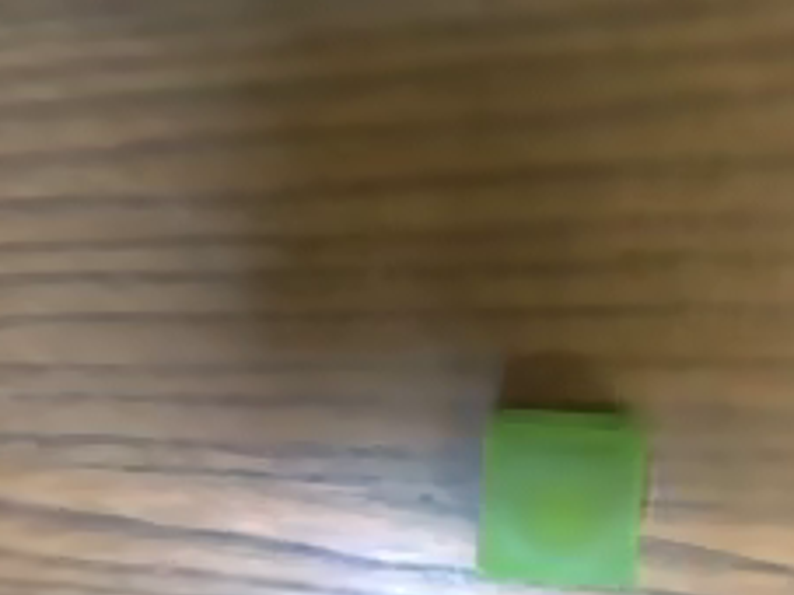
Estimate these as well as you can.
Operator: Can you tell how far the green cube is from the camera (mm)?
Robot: It's about 197 mm away.
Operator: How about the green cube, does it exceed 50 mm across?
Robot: no
